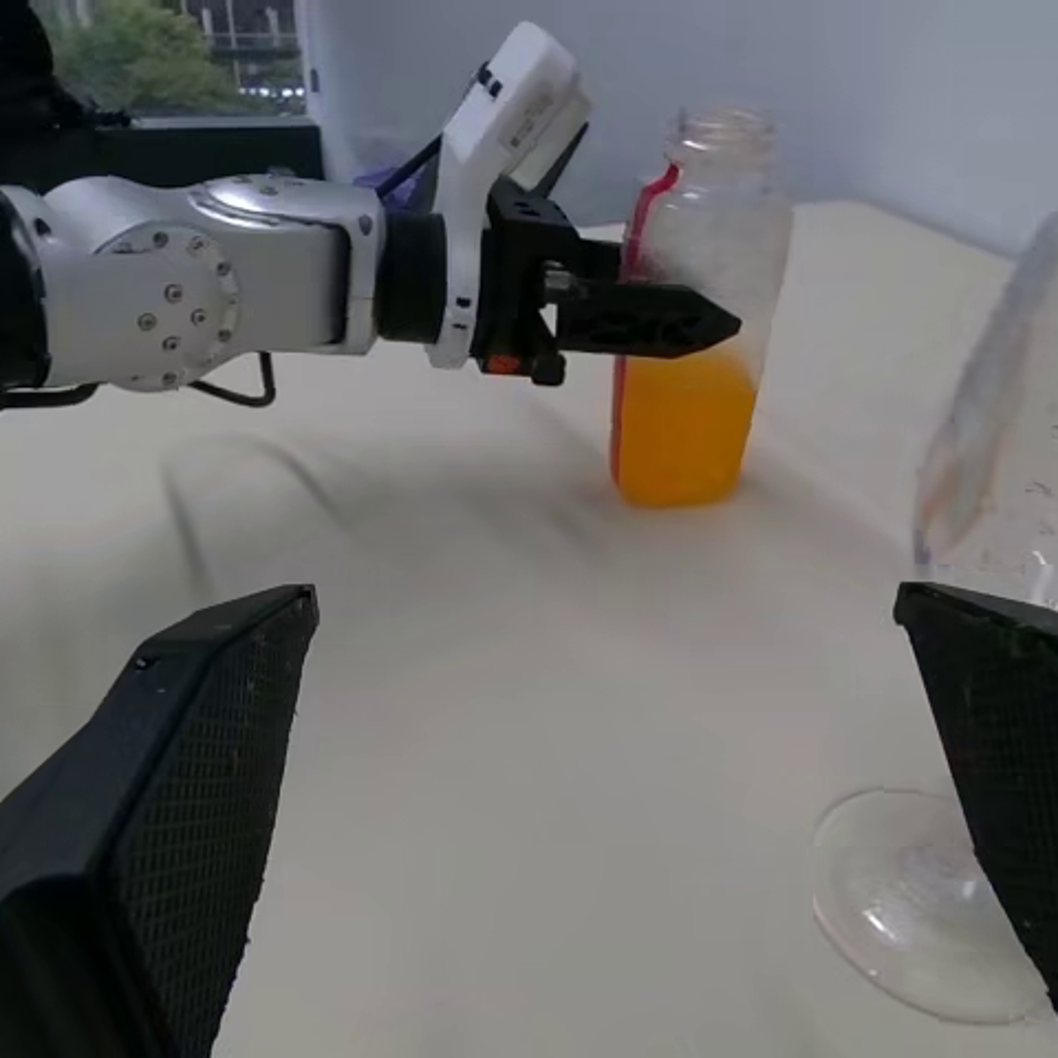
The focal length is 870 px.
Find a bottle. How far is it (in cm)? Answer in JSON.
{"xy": [710, 230], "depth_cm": 31.1}
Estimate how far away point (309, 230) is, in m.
0.29
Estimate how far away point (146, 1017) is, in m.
0.06
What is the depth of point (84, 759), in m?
0.06
